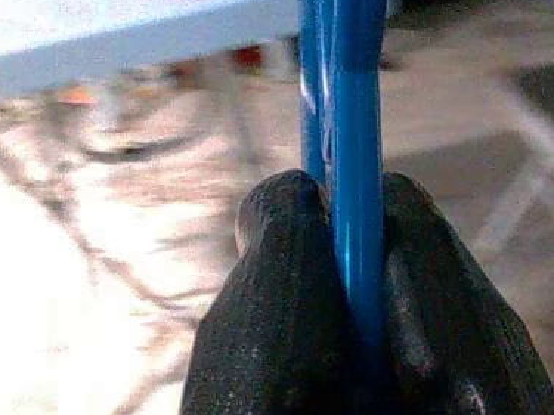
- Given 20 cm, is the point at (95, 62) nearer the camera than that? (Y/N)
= N
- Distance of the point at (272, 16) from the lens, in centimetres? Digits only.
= 50
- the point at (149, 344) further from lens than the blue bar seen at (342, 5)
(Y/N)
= Y
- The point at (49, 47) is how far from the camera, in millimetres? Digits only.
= 506
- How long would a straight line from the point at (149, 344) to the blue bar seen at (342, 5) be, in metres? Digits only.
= 1.21
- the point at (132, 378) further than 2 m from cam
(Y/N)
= N
